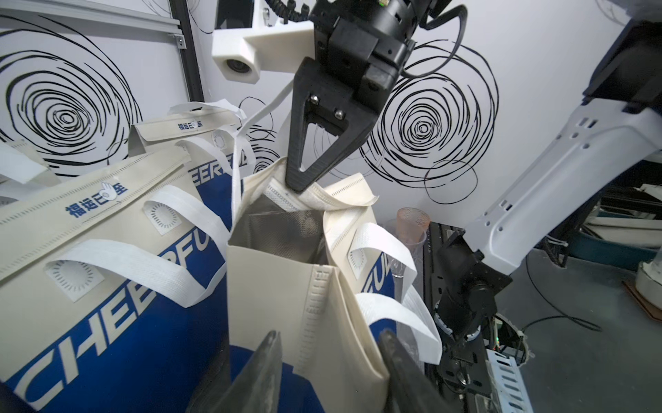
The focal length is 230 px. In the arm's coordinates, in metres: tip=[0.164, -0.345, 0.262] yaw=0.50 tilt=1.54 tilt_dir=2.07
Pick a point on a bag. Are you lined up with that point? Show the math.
Bag: at (104, 346)
Where the gripper would land if lowered straight down: below the image
Offset right in the image ≈ -0.171 m
Offset up in the image ≈ 0.051 m
Image right, in the arm's axes = (cos(yaw), sin(yaw)) = (cos(0.50), sin(0.50)) = (0.878, 0.479)
Image up, in the arm's axes = (-sin(yaw), cos(yaw)) = (-0.479, 0.878)
Move = offset right * image right + offset up * image up = -0.171 * (0.878, 0.479) + 0.051 * (-0.479, 0.878) = (-0.175, -0.037) m
Target = tip + move = (0.164, -0.345) + (-0.175, -0.037) = (-0.011, -0.382) m
Length of the move = sqrt((-0.175)^2 + (-0.037)^2) = 0.179 m
Lined up (within 0.02 m)? 0.179 >= 0.02, so no
